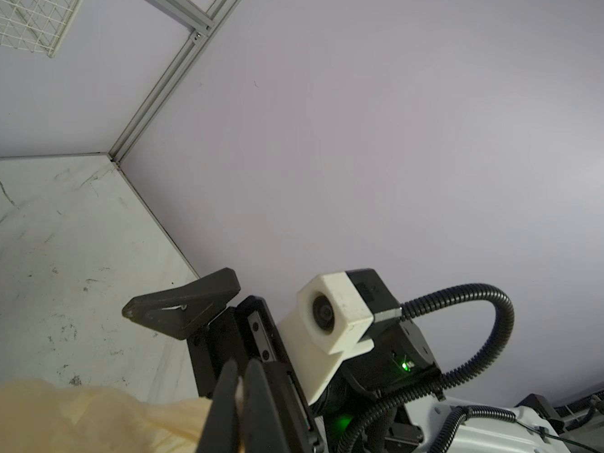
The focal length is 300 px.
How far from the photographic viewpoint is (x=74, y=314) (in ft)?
1.42

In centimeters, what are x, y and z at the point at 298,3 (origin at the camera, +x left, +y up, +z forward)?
(1.0, 42.7, 60.9)

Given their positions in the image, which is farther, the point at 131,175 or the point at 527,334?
the point at 131,175

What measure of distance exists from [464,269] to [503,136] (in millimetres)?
242

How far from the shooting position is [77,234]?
1.664ft

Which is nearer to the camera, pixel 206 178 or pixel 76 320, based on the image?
pixel 76 320

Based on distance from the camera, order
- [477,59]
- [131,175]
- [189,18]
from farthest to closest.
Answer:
[131,175]
[477,59]
[189,18]

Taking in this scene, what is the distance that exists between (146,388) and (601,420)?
78.3cm

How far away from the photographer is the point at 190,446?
184 mm

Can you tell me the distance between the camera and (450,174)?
64.5 cm

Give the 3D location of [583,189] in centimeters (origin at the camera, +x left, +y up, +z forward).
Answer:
(-46.6, 6.3, 61.9)

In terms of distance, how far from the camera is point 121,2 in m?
0.44

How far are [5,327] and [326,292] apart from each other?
1.478 feet

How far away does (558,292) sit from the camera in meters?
0.67

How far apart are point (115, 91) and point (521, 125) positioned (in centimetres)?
78.2

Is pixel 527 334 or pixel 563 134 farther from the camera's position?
pixel 527 334

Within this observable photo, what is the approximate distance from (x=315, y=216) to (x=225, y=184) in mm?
227

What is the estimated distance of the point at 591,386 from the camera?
2.299 feet

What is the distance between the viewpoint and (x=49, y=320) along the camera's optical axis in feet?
1.30

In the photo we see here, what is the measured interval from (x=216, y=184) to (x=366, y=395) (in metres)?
0.58

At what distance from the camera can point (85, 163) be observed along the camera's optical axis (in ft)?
2.03

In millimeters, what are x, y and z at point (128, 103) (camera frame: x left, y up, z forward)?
(409, 272, 643)

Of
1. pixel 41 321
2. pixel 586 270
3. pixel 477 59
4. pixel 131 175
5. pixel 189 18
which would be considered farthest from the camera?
pixel 131 175
